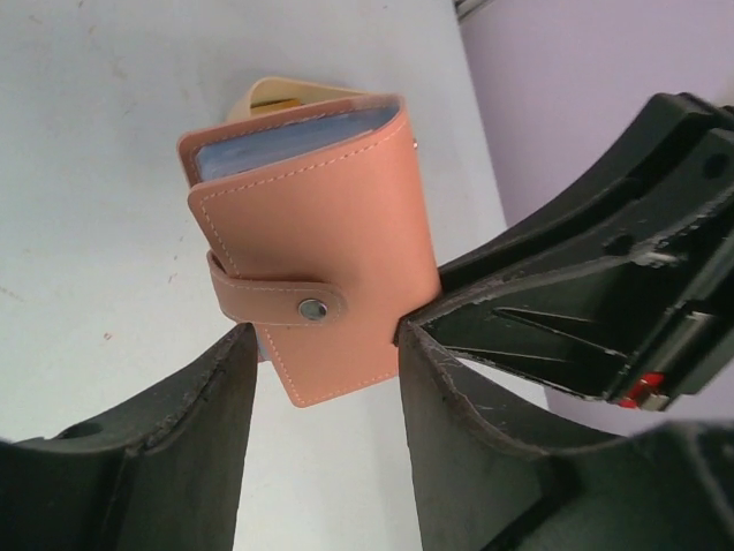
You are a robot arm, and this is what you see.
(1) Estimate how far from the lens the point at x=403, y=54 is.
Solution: roughly 608mm
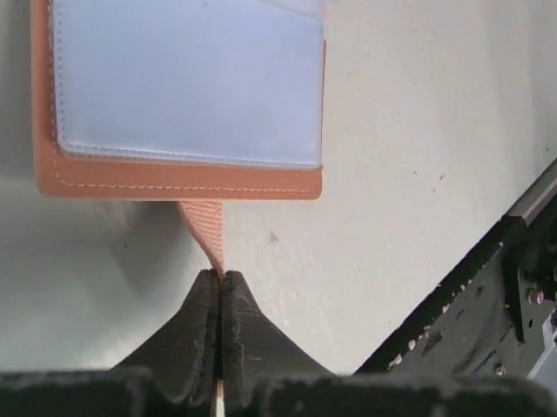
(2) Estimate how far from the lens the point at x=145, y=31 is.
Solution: roughly 125mm
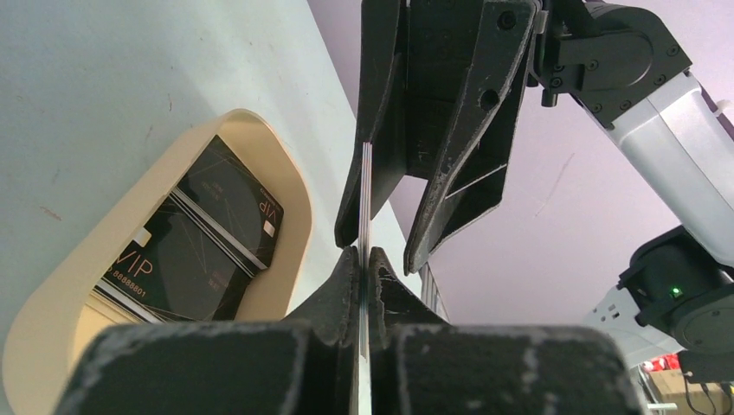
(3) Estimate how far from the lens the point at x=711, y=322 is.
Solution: roughly 316mm
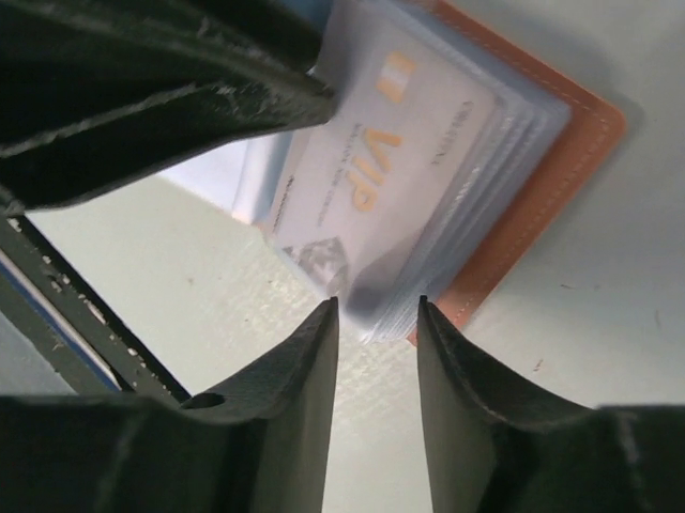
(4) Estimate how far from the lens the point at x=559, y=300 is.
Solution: roughly 139mm
